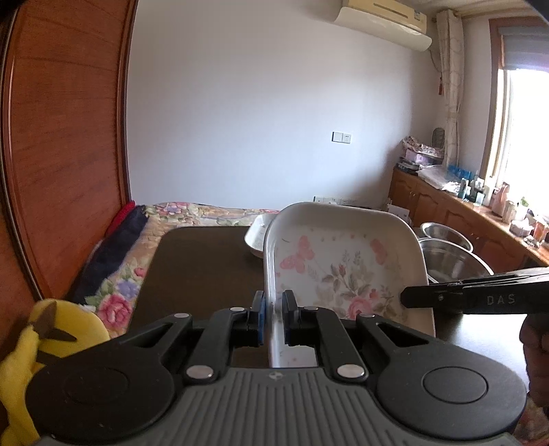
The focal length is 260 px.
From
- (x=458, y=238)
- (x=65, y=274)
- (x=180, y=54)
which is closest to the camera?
(x=458, y=238)

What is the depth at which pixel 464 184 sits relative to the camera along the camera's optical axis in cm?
133.5

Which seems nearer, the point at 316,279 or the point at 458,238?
the point at 316,279

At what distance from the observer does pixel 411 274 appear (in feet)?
0.594

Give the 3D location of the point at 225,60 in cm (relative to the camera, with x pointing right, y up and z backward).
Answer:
(-38.3, 132.3, -154.3)

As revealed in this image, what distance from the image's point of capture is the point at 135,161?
1814 mm

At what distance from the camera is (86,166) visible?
2.218 ft

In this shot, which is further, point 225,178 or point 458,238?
point 225,178

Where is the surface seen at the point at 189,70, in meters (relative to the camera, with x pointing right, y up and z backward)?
(-0.663, 1.264, -1.542)

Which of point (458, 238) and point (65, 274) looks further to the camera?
point (65, 274)

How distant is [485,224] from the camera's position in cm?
110.7

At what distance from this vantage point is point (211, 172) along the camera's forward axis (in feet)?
6.381

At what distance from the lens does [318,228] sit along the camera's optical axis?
0.188 meters

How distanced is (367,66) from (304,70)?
543mm

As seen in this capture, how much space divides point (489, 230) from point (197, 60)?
7.436ft

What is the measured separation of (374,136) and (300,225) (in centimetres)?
209.7

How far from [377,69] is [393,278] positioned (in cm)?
216.9

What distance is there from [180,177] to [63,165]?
1.436 metres

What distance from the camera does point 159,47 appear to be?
1403mm

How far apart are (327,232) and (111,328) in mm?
624

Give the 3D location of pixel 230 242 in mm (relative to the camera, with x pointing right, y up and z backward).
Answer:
(-78, -8, -426)

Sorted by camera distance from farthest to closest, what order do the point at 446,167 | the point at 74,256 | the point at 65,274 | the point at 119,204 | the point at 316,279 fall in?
1. the point at 446,167
2. the point at 119,204
3. the point at 74,256
4. the point at 65,274
5. the point at 316,279

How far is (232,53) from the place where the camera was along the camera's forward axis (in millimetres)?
1518
